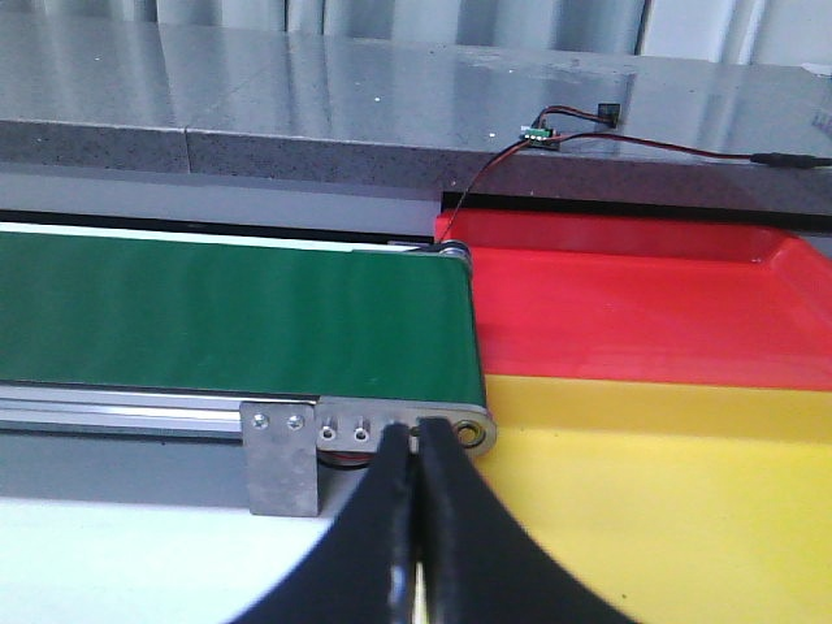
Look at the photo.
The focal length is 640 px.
1. After going 660mm forward, am I still short of the red tray at 588,298? Answer in JSON.
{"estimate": false}
2. Left or right of the claw is the red tray at 588,298? Answer in JSON.
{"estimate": "right"}
